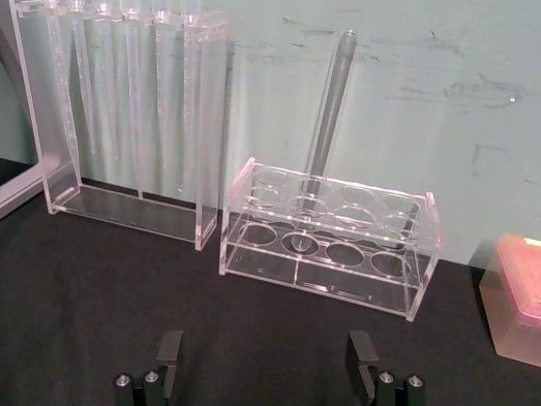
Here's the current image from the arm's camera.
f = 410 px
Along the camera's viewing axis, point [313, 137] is 0.362 m out.
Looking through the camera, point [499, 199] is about 0.350 m away.
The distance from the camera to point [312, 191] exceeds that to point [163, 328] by 0.098 m.
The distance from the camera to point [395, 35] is 0.308 m.
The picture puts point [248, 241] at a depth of 0.354 m.
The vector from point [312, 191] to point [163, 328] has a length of 0.178 m.
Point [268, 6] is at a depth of 0.318 m.
